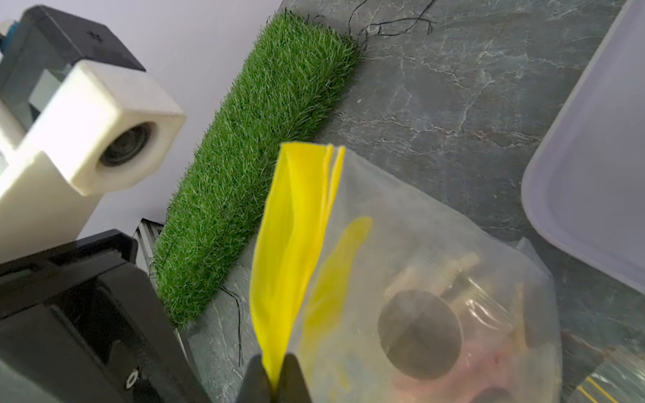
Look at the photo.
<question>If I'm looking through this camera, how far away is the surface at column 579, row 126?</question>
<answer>24.2 cm</answer>
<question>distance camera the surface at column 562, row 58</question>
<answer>26.3 cm</answer>
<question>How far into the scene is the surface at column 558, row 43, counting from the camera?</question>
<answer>26.6 cm</answer>
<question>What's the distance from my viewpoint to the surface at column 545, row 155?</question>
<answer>24.4 cm</answer>
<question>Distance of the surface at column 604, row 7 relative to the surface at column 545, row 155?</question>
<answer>9.8 cm</answer>
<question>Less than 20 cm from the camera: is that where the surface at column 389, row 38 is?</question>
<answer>no</answer>
